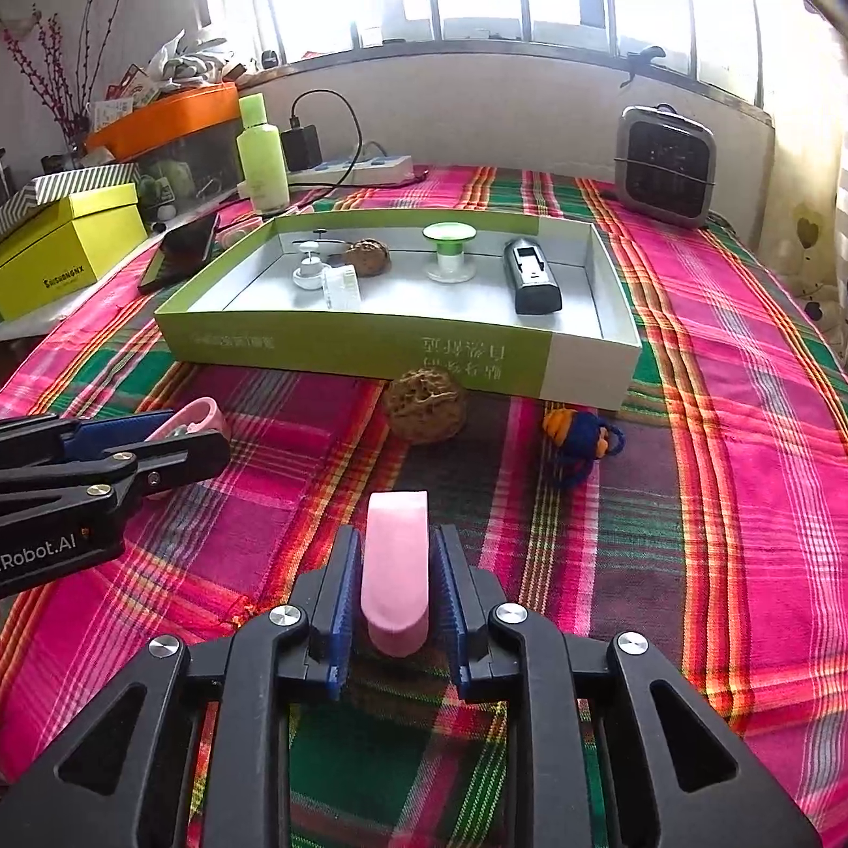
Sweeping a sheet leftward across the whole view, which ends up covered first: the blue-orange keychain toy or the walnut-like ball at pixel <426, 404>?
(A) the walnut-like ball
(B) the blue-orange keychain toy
B
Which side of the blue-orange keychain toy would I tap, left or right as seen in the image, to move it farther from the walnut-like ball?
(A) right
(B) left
B
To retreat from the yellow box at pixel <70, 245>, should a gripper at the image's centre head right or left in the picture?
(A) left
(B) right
B
